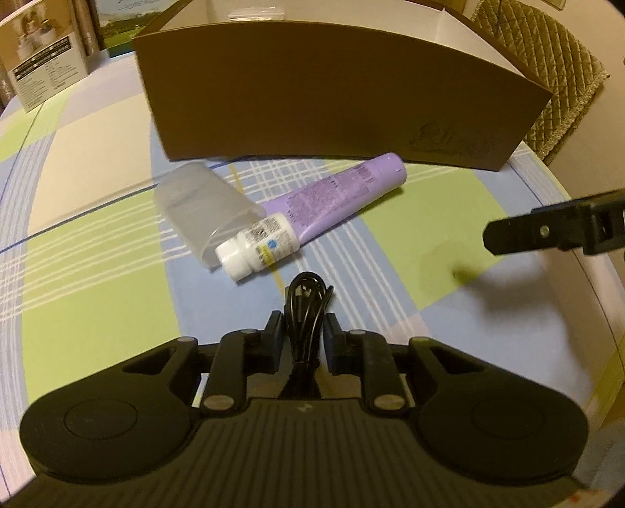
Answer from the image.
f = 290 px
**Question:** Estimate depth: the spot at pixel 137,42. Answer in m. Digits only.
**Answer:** 0.127

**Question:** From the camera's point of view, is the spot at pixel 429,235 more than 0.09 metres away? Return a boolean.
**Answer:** True

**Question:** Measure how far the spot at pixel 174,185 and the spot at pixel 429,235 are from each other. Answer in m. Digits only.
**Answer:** 0.199

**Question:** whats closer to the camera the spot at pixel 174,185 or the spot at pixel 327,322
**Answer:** spot at pixel 327,322

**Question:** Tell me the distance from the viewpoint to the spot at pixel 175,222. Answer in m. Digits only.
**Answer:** 0.186

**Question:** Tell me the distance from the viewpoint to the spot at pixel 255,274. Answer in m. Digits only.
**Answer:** 0.186

